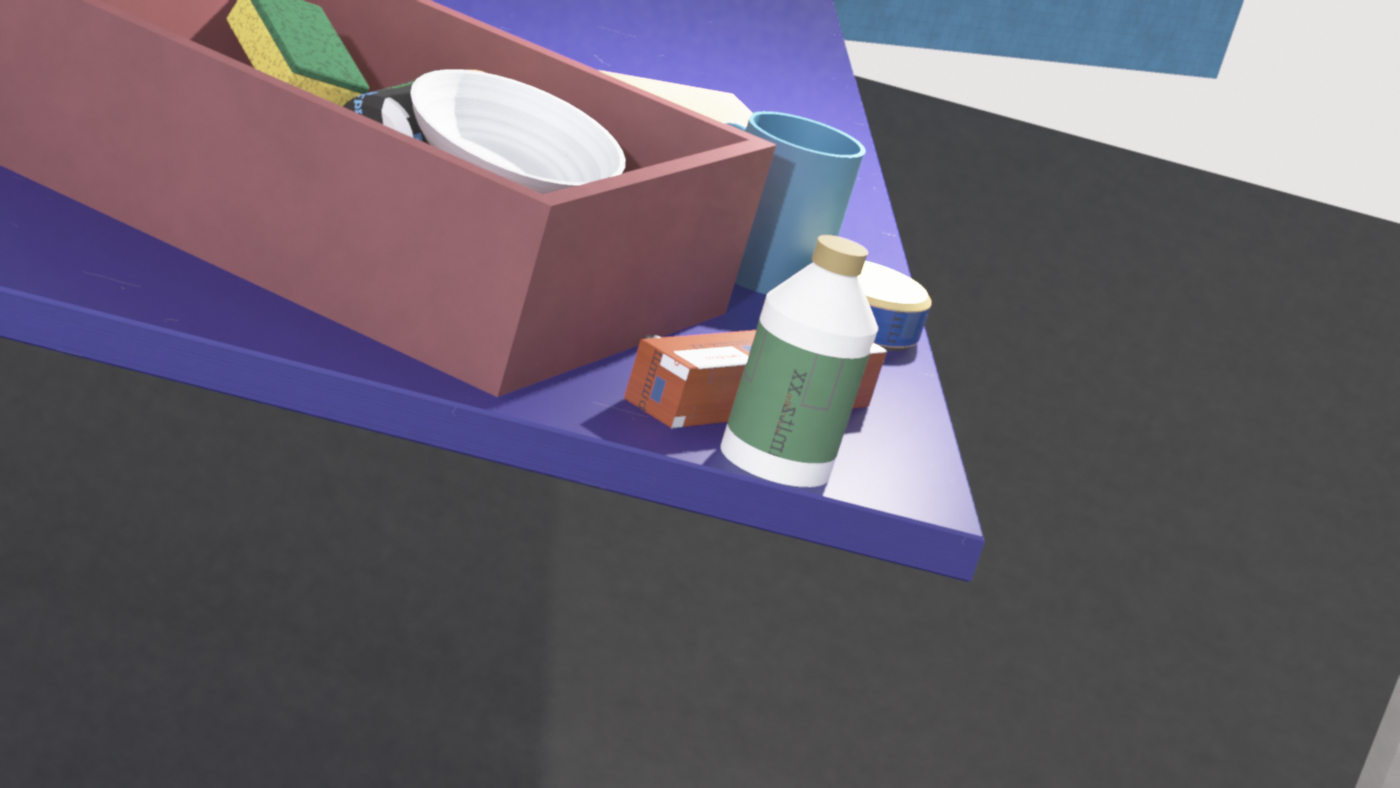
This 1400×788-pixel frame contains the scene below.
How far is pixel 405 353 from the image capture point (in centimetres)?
189.2

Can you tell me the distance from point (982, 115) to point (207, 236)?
190.18 inches

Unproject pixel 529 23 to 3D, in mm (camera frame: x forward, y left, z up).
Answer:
(2708, 143, 311)

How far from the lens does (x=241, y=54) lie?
2224 mm

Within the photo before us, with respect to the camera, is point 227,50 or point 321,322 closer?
point 321,322

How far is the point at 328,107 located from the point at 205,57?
0.089 metres

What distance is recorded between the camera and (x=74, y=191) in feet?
6.490

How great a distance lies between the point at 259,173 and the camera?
1.914 m

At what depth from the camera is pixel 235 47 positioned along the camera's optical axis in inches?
87.16

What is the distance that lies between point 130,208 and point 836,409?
45.4 cm

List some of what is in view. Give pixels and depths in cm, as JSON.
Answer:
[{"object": "bowl", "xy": [513, 130], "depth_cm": 205.8}]

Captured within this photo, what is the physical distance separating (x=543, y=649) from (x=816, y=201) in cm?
155.6

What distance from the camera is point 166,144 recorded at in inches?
76.41

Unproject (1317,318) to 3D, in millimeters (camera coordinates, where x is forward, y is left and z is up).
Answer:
(5921, -1134, 139)

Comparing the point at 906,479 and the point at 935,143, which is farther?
the point at 935,143

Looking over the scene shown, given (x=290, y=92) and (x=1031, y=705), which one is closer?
(x=290, y=92)

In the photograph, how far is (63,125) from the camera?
1.973 metres

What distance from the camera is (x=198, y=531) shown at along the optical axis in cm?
368.5
